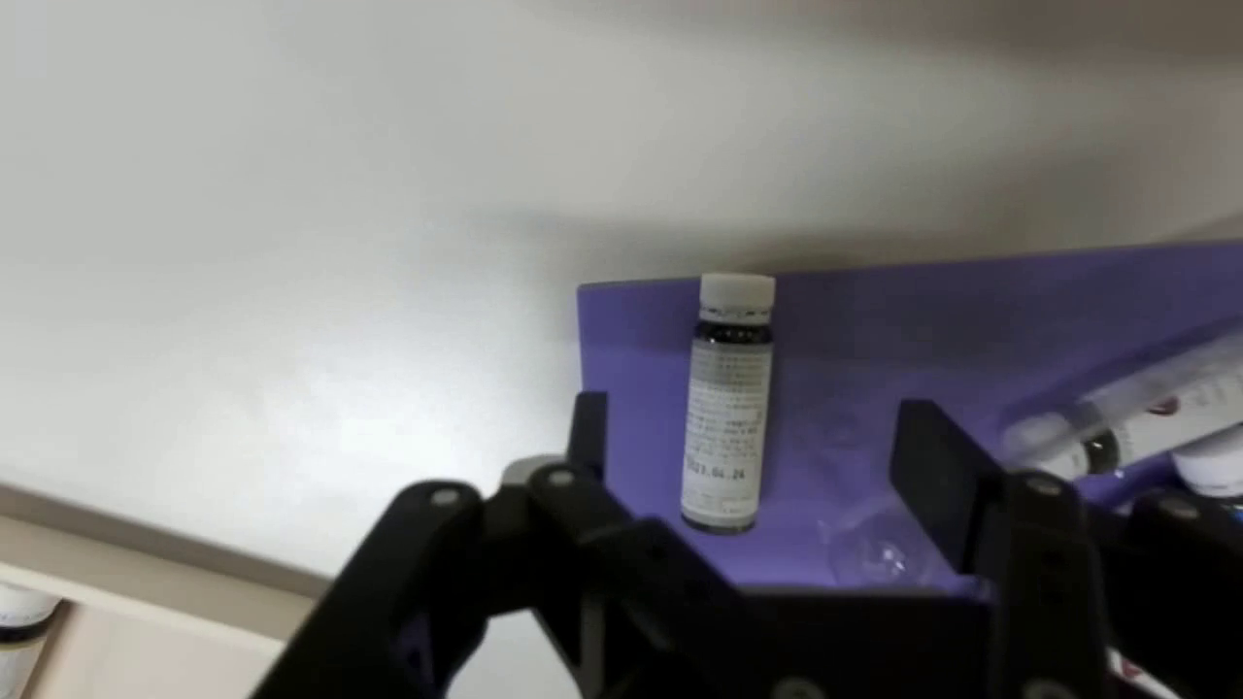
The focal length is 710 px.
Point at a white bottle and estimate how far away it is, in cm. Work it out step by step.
Location: (731, 348)
Endpoints: (718, 532), (738, 273)
Apparent size = √((738 - 718)² + (532 - 273)²) = 260 px
True size ≈ 8.1 cm
Depth = focal length · true size / apparent size = 710 · 8.1 / 260 = 22.1 cm
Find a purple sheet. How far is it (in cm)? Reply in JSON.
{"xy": [991, 336], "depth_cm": 23.0}
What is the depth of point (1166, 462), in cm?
22.9
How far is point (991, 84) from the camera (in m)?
0.217
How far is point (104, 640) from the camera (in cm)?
24.4
